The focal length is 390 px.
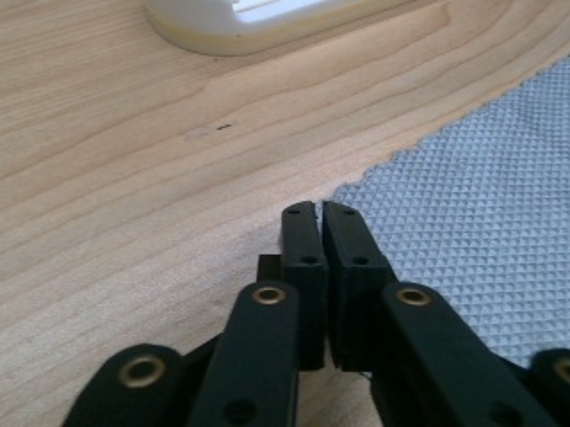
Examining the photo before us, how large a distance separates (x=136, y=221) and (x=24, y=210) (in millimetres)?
32

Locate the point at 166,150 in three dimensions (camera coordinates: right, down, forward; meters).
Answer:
(-0.039, -0.021, 0.126)

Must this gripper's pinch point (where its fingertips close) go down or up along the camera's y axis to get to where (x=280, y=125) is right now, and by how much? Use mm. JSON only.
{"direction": "up", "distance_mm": 38}

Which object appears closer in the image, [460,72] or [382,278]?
[382,278]

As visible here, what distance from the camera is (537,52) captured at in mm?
181

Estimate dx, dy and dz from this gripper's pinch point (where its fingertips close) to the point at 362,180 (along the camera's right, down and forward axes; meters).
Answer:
(0.017, -0.017, 0.016)

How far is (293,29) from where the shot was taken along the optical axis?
0.159m

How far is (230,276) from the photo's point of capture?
10.7cm

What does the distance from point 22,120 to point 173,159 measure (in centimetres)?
5.2

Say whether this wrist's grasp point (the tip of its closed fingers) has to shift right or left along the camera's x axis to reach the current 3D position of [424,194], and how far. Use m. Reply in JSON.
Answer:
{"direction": "right", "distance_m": 0.037}

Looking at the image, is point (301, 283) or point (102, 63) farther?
point (102, 63)

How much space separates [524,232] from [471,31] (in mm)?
110

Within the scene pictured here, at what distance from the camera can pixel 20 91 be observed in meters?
0.132

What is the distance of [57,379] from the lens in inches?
3.49

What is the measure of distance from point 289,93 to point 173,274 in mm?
82

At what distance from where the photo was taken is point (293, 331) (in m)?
0.061

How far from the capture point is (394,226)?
11.8cm

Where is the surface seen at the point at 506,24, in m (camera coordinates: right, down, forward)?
(0.109, -0.093, 0.190)

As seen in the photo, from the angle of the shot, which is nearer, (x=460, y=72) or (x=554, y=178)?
(x=554, y=178)

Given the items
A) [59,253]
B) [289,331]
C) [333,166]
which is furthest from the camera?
[333,166]

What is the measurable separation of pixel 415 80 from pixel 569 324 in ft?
0.340

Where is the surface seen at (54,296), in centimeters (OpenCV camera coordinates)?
(-6.0, 2.1, 9.8)

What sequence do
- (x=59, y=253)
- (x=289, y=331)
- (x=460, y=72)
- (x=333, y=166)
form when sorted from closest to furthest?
1. (x=289, y=331)
2. (x=59, y=253)
3. (x=333, y=166)
4. (x=460, y=72)

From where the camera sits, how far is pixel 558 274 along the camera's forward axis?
0.118 meters

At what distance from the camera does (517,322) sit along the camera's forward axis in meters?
0.103

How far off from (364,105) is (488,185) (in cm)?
5.3

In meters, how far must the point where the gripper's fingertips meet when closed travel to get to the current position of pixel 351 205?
0.017
